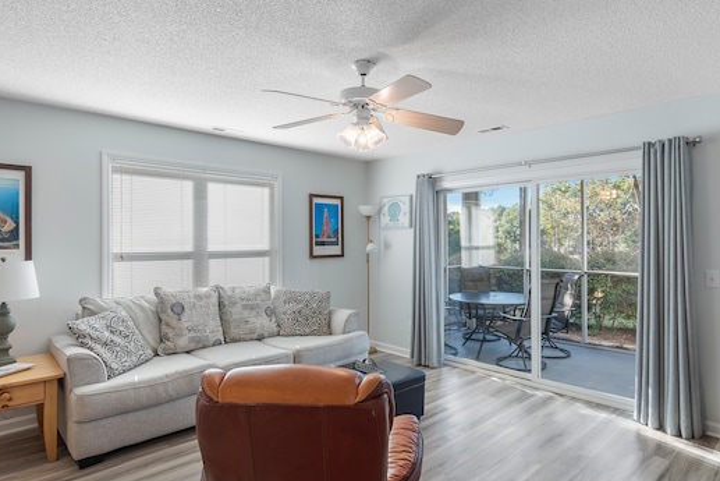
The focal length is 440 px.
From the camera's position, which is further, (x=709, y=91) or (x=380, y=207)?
(x=380, y=207)

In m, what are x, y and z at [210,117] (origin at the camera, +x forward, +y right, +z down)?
(3.76, -1.23, -1.02)

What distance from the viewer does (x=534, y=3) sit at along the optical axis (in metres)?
1.90

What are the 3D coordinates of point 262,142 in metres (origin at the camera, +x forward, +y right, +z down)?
(4.69, -1.01, -1.02)

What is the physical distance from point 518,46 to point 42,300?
12.2 feet

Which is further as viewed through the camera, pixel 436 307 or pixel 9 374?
pixel 436 307

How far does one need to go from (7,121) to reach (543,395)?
473 cm

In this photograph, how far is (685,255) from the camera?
9.53 feet

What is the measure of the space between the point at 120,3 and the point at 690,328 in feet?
12.6

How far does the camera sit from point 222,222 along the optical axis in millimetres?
4455

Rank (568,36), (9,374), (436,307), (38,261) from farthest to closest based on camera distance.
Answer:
(436,307)
(38,261)
(9,374)
(568,36)

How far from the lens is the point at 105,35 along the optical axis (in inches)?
91.0

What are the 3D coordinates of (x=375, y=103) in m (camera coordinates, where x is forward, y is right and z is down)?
(2.41, 0.09, -0.75)

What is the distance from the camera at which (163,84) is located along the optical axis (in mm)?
2988

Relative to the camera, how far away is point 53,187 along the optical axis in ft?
11.5

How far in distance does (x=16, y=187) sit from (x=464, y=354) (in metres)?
4.24

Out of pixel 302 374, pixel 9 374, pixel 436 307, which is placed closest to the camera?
pixel 302 374

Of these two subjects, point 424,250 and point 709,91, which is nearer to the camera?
point 709,91

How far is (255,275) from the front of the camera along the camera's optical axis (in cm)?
468

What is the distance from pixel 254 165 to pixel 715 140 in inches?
157

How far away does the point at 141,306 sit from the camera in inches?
145

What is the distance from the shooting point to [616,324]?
141 inches

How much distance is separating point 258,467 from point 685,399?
9.95ft
